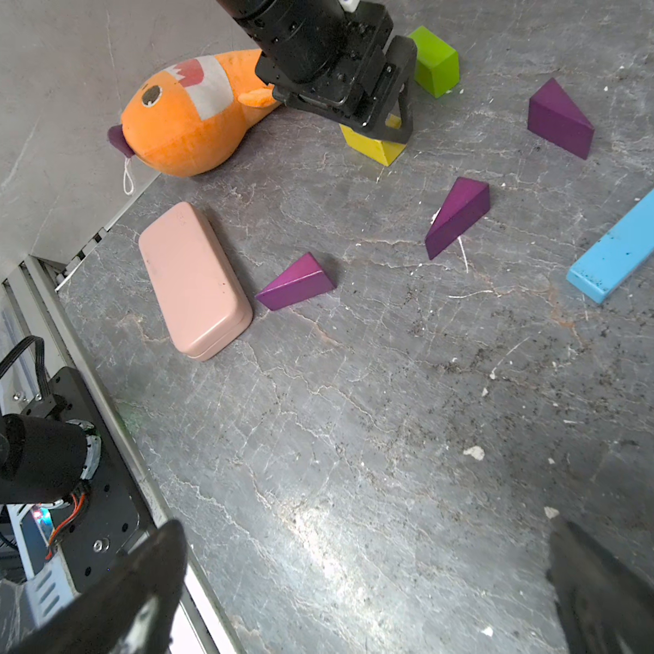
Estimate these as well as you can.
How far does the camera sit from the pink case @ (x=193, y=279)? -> 0.337 m
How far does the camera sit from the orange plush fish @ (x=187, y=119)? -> 0.358 m
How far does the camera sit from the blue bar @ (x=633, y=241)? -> 0.246 m
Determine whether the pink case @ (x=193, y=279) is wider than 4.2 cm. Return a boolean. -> True
